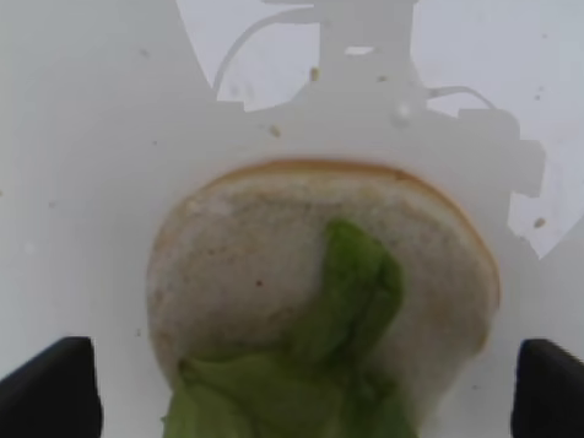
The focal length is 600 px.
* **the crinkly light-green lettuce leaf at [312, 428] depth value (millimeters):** 138
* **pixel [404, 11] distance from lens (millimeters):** 132
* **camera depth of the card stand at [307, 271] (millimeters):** No card stand in this image.
